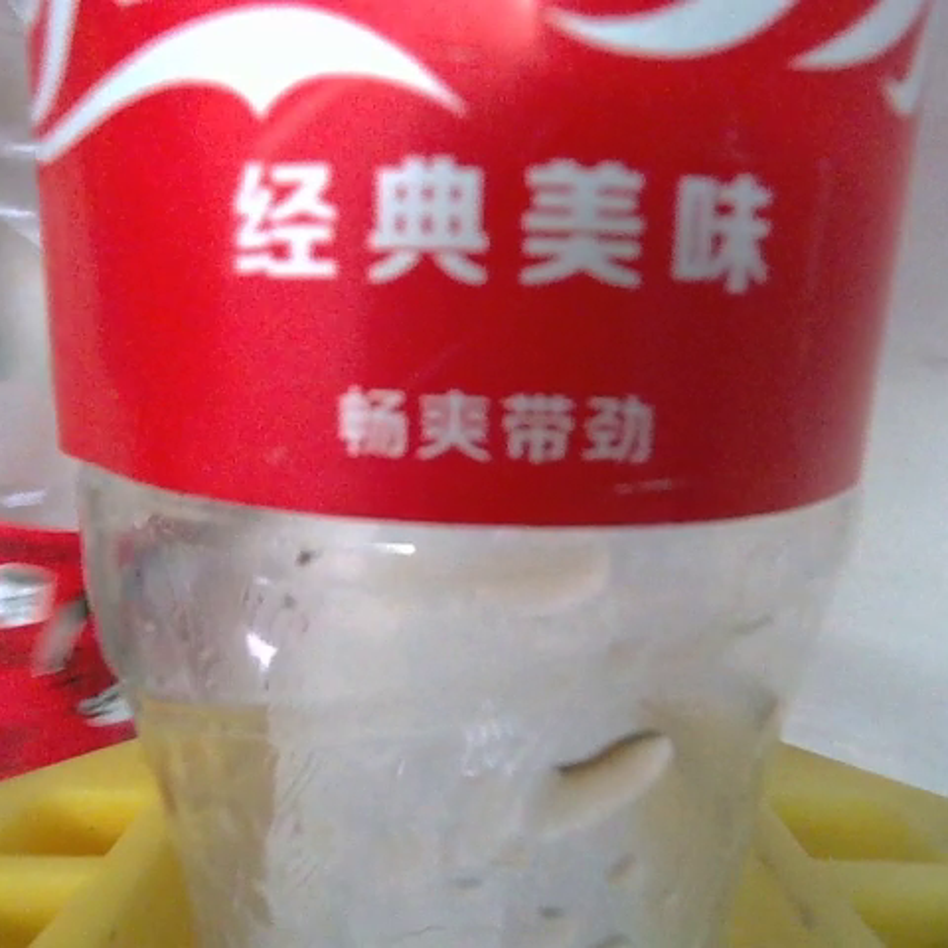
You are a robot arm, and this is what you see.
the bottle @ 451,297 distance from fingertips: 0.06 meters
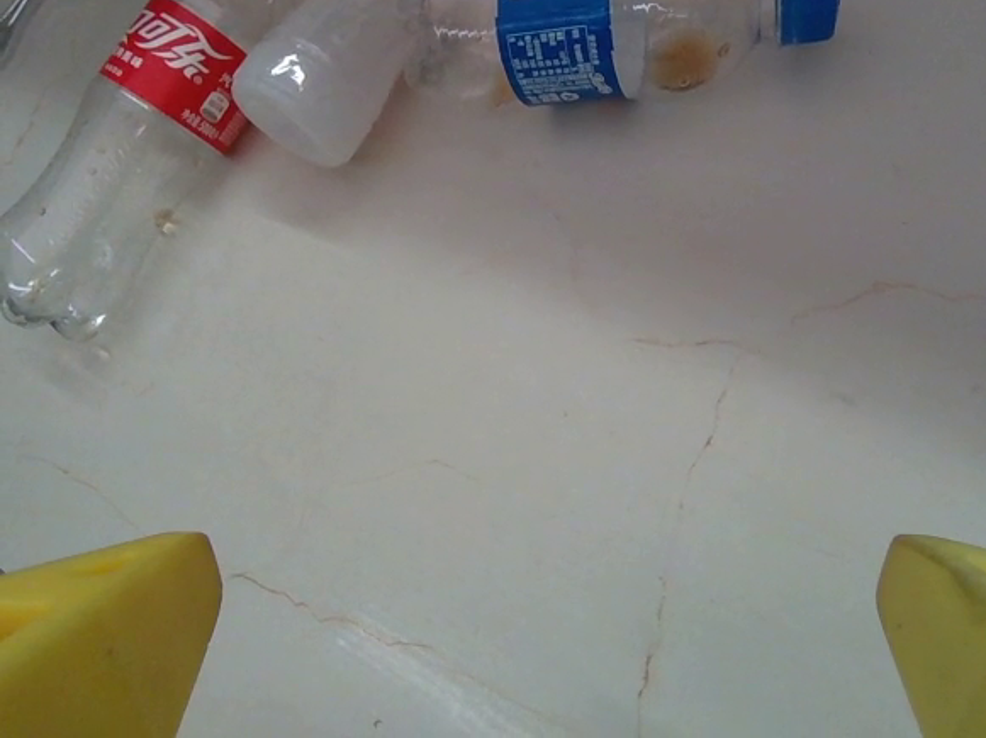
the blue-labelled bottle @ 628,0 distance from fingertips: 0.19 meters
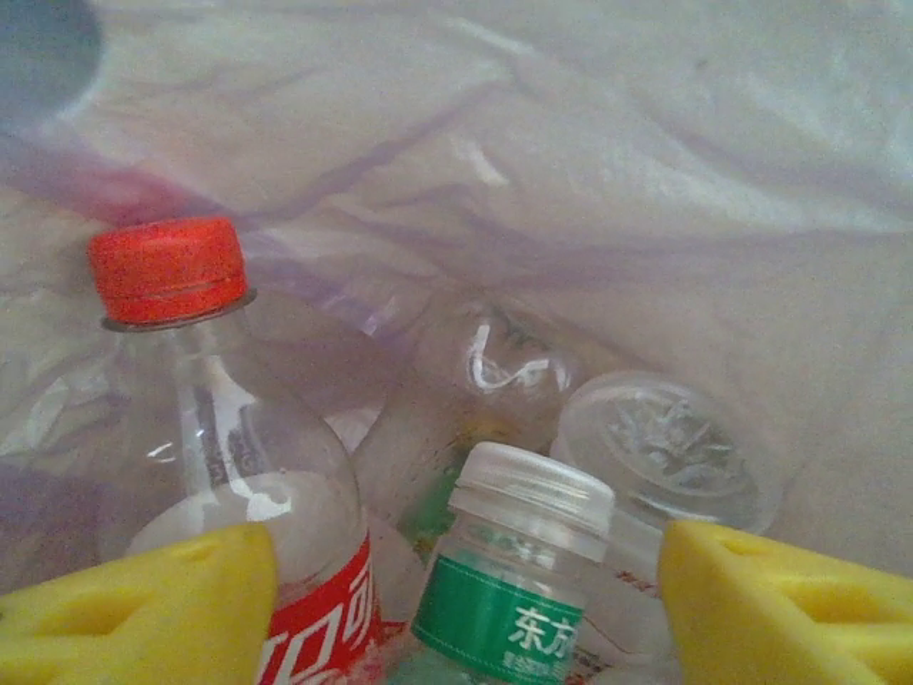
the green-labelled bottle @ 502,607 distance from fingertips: 0.04 meters
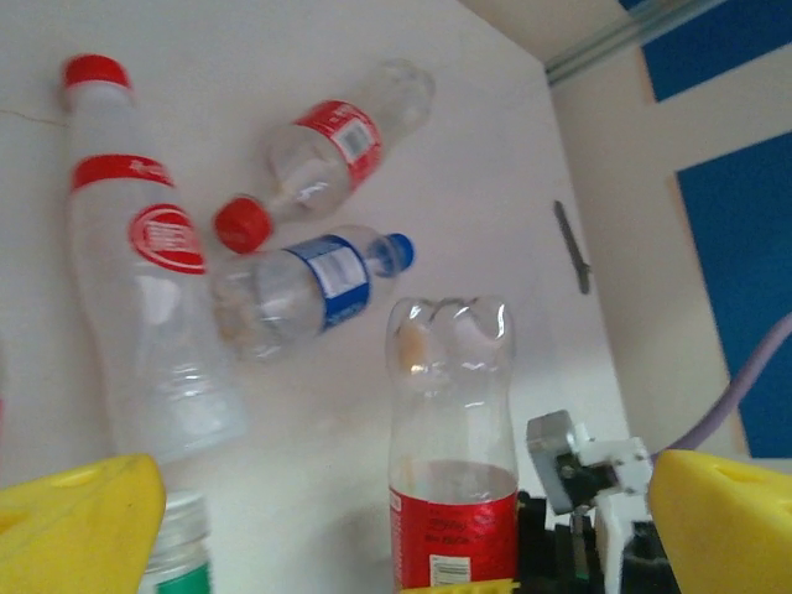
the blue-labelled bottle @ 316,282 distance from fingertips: 0.19 meters
